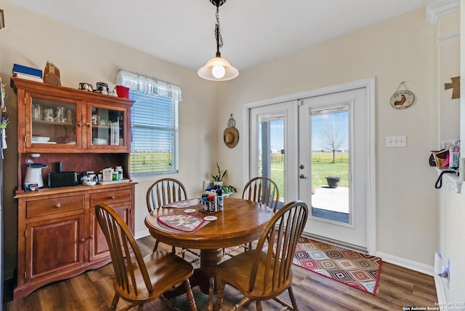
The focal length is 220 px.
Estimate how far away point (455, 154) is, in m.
1.396
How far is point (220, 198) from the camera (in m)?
1.885
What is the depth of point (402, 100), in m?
2.295
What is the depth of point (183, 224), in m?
1.593
